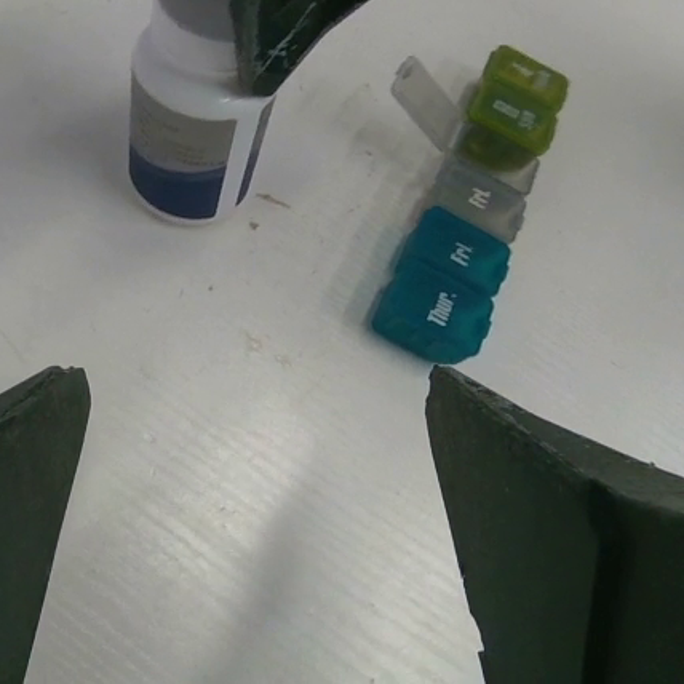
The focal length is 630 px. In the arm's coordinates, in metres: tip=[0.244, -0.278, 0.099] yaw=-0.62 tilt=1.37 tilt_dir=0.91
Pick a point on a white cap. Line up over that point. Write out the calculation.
White cap: at (190, 24)
Where the gripper would land: (209, 464)
Error right in the image ≈ -0.023 m
Error up in the image ≈ 0.106 m
Image right, in the arm's axes = (cos(yaw), sin(yaw)) = (cos(-0.62), sin(-0.62)) = (0.814, -0.581)
Image up, in the arm's axes = (-sin(yaw), cos(yaw)) = (0.581, 0.814)
Move = error right × image right + error up × image up = -0.023 × (0.814, -0.581) + 0.106 × (0.581, 0.814) = (0.043, 0.100) m
New position = tip + move = (0.244, -0.278) + (0.043, 0.100) = (0.287, -0.178) m
Length of the move = √(0.043² + 0.100²) = 0.109 m
Lined up before moving (within 0.02 m)? 0.109 ≥ 0.02, so no
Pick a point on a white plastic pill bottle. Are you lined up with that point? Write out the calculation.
White plastic pill bottle: at (197, 133)
Where the gripper would land: (209, 464)
Error right in the image ≈ -0.016 m
Error up in the image ≈ 0.095 m
Image right, in the arm's axes = (cos(yaw), sin(yaw)) = (cos(-0.62), sin(-0.62)) = (0.814, -0.581)
Image up, in the arm's axes = (-sin(yaw), cos(yaw)) = (0.581, 0.814)
Move = error right × image right + error up × image up = -0.016 × (0.814, -0.581) + 0.095 × (0.581, 0.814) = (0.042, 0.087) m
New position = tip + move = (0.244, -0.278) + (0.042, 0.087) = (0.286, -0.191) m
Length of the move = √(0.042² + 0.087²) = 0.097 m
Lined up (within 0.02 m)? 0.097 ≥ 0.02, so no
